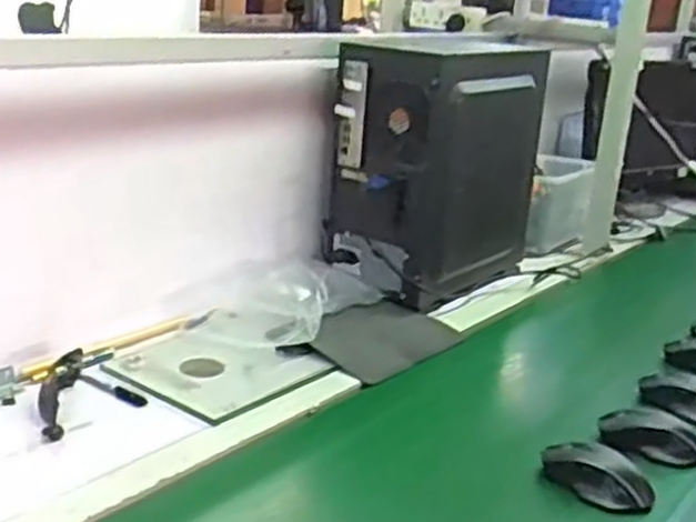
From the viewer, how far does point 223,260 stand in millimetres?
1304

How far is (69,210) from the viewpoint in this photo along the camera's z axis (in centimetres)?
106.5

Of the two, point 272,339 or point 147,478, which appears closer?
point 147,478

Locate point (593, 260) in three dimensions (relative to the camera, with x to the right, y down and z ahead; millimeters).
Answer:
(470, -1, 1691)

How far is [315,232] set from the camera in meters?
1.406

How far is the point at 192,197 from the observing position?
1219mm

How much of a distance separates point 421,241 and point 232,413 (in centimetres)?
43.8

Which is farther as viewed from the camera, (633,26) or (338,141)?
(633,26)

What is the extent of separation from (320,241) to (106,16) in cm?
46.5

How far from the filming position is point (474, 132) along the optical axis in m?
1.297

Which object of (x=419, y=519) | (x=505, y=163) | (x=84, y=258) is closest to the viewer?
(x=419, y=519)

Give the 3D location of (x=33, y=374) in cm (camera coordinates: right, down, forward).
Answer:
(-38.0, 13.8, 105.9)

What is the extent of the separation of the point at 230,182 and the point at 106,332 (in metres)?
0.278

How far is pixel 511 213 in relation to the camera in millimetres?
1518

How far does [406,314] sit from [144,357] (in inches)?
15.37

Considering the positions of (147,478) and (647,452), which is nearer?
(147,478)

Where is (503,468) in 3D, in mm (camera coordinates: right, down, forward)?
(169, 225, 958)

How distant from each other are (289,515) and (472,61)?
0.712 metres

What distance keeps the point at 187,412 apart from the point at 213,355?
6.11 inches

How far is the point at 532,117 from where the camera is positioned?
4.677 feet

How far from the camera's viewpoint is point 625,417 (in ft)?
3.433

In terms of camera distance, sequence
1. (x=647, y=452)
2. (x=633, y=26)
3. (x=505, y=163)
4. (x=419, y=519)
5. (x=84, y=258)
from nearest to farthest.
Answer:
(x=419, y=519) → (x=647, y=452) → (x=84, y=258) → (x=505, y=163) → (x=633, y=26)

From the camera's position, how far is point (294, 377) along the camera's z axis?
1100mm
